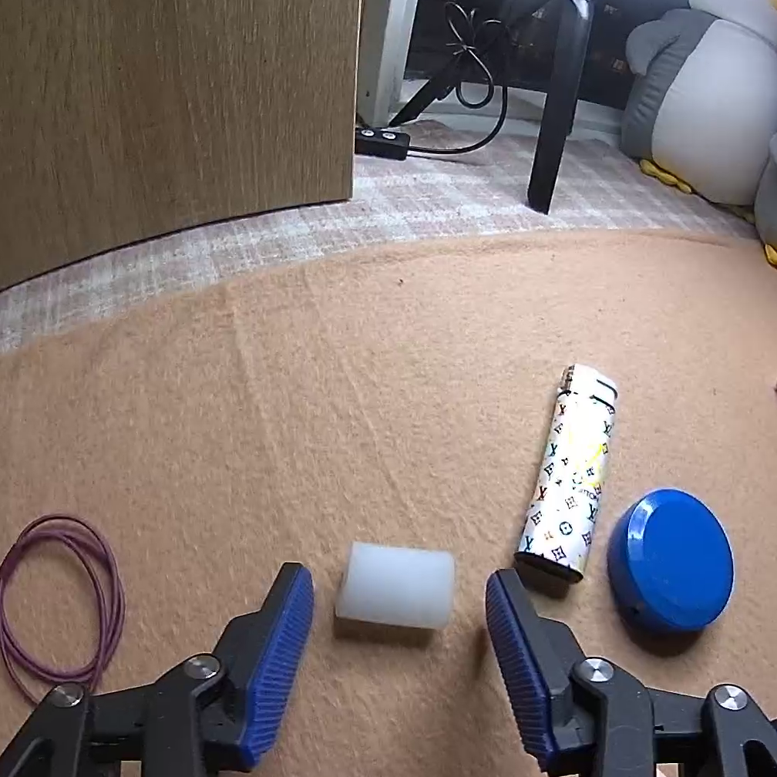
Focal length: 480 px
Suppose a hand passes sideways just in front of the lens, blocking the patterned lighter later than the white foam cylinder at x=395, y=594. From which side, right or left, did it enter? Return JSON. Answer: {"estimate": "left"}
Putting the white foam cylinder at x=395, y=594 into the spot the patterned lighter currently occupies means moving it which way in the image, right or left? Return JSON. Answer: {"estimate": "right"}
